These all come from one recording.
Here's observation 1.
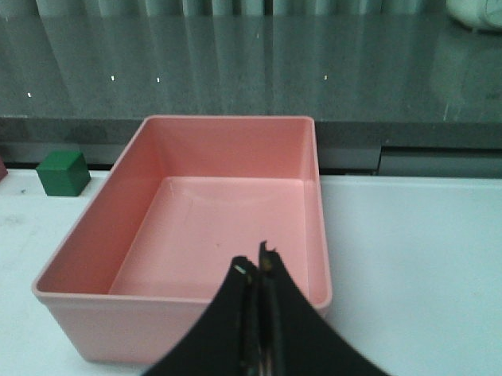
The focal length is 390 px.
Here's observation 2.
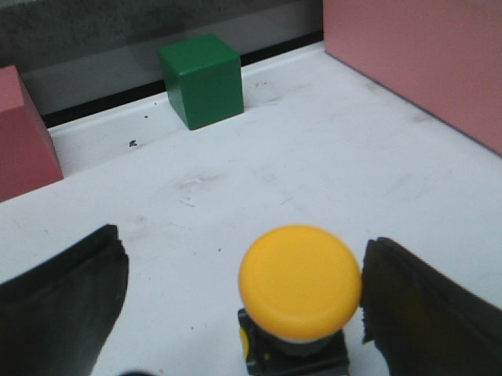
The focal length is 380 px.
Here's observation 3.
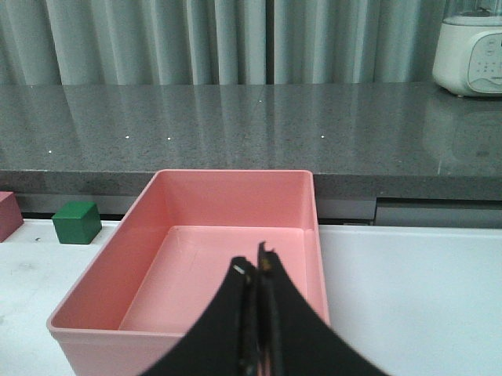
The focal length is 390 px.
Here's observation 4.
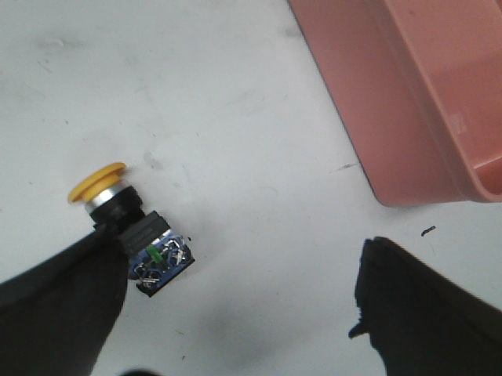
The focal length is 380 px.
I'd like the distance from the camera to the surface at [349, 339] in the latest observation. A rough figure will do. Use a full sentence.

In camera coordinates, the surface at [349, 339] in the latest observation has a depth of 0.27 metres.

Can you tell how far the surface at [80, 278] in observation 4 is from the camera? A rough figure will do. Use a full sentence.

The distance from the camera to the surface at [80, 278] in observation 4 is 0.08 metres.

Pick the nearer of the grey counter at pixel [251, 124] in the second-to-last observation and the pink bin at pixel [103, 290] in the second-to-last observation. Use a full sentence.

Between the grey counter at pixel [251, 124] in the second-to-last observation and the pink bin at pixel [103, 290] in the second-to-last observation, the one more in the foreground is the pink bin.

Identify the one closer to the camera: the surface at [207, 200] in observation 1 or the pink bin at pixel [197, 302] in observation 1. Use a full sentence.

Of the surface at [207, 200] in observation 1 and the pink bin at pixel [197, 302] in observation 1, the lower depth value goes to the pink bin at pixel [197, 302] in observation 1.

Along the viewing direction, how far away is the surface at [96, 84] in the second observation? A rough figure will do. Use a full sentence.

The scene depth at the surface at [96, 84] in the second observation is 0.32 metres.

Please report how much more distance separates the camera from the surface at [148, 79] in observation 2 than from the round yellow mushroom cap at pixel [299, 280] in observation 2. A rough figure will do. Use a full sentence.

Depth-wise, the surface at [148, 79] in observation 2 exceeds the round yellow mushroom cap at pixel [299, 280] in observation 2 by 0.22 metres.

